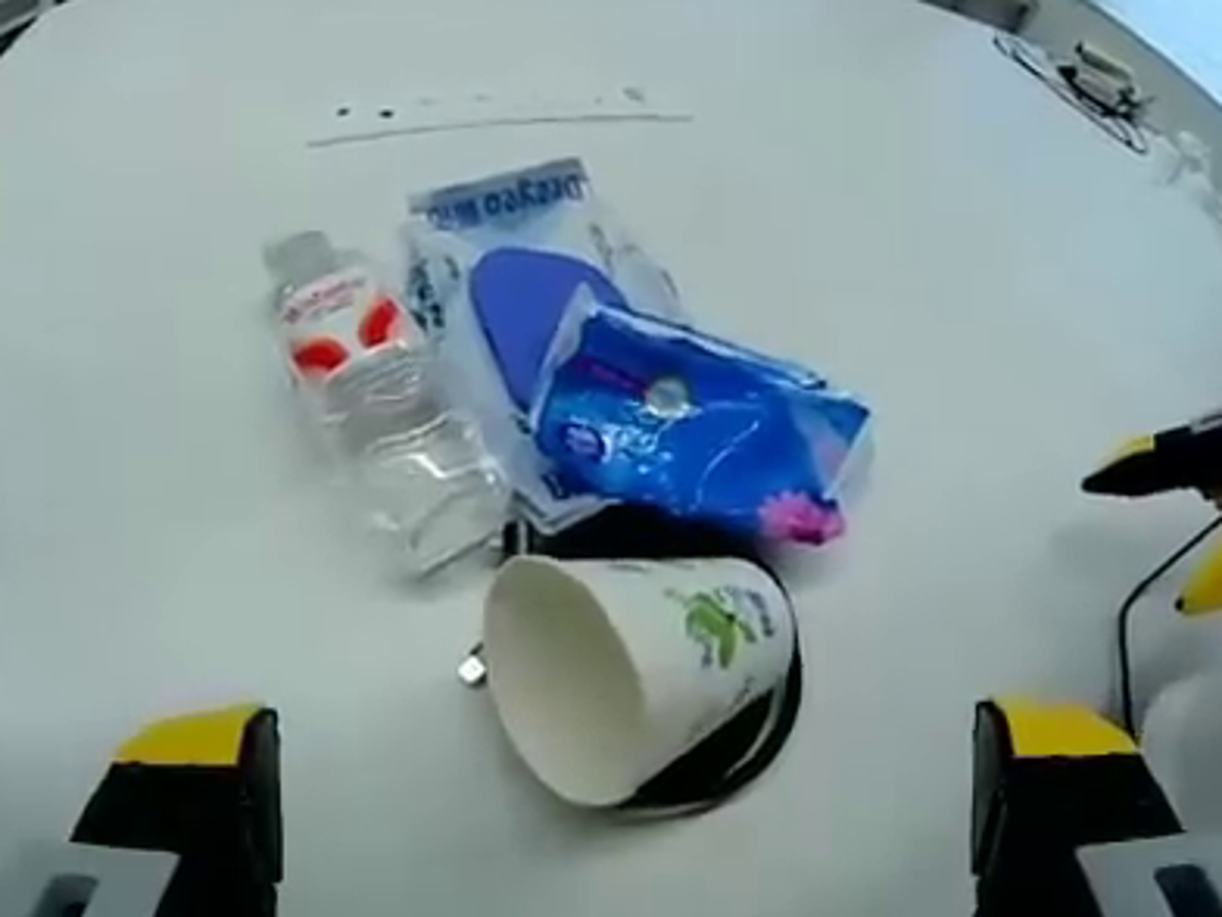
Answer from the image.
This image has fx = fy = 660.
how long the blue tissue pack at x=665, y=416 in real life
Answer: 12.8 cm
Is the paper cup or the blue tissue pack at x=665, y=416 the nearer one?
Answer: the paper cup
